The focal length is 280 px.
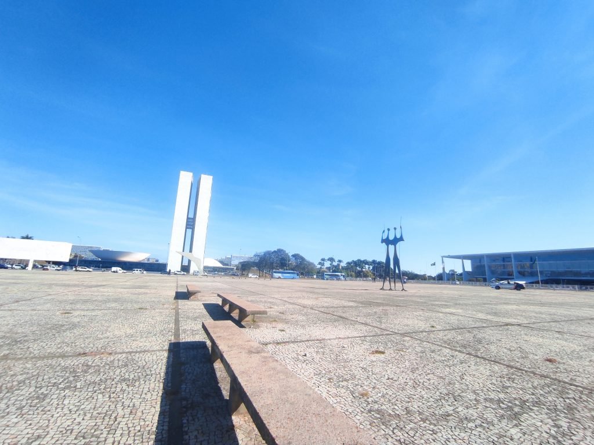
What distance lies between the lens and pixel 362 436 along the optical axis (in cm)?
121

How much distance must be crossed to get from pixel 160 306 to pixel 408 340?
18.7 feet

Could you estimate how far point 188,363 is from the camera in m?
2.97

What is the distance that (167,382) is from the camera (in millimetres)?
2486

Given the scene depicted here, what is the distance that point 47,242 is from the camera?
225 feet

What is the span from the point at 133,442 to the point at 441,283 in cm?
6930

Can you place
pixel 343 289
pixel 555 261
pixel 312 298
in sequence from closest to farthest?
pixel 312 298 → pixel 343 289 → pixel 555 261

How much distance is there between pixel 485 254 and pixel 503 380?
87314 millimetres

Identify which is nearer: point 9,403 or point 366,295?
point 9,403

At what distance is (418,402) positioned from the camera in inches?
84.8

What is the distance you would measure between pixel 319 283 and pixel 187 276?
27.6 meters

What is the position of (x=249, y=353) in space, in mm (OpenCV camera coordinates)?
(-395, 1079, 2338)

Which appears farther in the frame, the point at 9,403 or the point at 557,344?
the point at 557,344

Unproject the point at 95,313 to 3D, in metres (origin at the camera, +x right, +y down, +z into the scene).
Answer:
(-4.01, 1.81, 5.64)

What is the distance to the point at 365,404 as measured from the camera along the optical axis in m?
2.10

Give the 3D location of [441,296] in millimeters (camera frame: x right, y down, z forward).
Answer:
(7141, 3678, 13984)

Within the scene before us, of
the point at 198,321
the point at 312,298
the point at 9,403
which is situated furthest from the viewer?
the point at 312,298

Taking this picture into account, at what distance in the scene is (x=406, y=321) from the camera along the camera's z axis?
5688 mm

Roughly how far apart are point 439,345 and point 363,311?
3351 mm

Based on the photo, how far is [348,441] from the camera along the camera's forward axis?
1.18m

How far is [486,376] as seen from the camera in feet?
8.92

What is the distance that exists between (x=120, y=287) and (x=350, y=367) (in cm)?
1288
